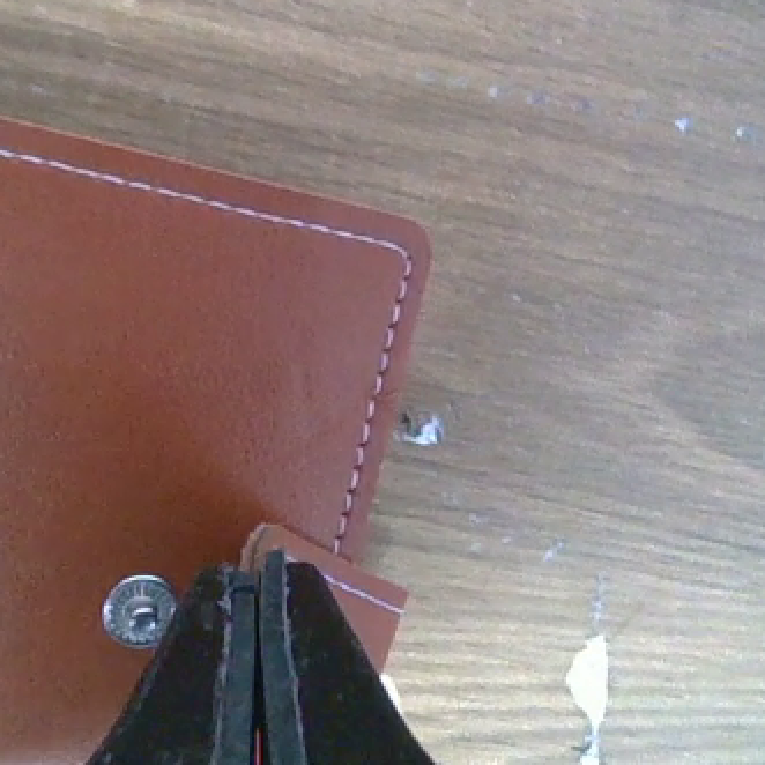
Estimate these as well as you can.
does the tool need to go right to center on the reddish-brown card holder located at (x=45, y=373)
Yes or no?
no

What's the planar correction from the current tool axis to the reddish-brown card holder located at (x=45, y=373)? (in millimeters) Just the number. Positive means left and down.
[22, -24]

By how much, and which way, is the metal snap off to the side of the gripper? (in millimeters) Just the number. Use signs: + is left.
14

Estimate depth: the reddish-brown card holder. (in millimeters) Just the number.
95

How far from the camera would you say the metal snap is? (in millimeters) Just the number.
100

